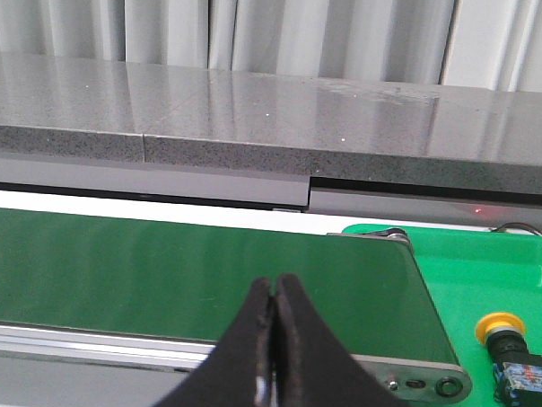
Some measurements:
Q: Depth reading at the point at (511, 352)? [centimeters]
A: 34.0
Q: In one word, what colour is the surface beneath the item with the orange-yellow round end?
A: Green
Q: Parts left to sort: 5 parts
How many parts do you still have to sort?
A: 5 parts
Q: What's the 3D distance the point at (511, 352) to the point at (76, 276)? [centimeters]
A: 33.0
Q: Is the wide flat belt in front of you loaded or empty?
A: Empty
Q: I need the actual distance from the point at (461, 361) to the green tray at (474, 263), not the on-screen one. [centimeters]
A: 16.1
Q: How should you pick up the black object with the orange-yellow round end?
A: Grip its dark body gently
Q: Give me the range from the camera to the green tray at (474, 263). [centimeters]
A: 50.4
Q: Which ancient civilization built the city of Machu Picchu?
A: The Inca
